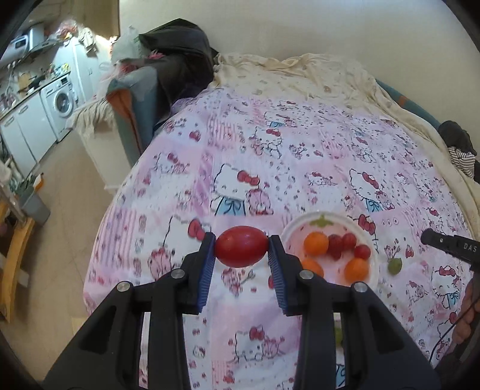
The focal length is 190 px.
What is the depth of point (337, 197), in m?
0.354
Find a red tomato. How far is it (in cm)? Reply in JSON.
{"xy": [241, 247], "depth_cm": 10.7}
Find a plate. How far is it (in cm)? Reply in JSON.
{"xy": [300, 223], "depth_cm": 30.5}
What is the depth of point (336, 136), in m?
0.518
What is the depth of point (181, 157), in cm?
36.2
